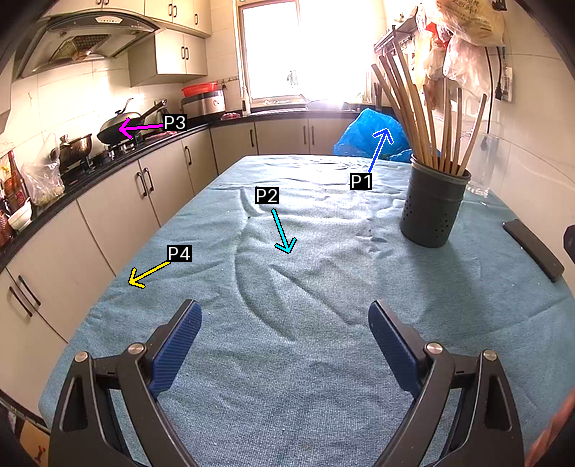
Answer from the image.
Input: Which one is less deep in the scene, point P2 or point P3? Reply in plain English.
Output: That's point P2.
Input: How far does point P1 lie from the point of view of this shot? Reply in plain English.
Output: I'd estimate 27.3 inches.
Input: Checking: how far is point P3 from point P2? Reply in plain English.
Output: The distance is about 48.4 inches.
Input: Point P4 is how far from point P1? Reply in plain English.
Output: Somewhere around 34.2 inches.
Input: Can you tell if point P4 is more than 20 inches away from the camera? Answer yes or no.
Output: no
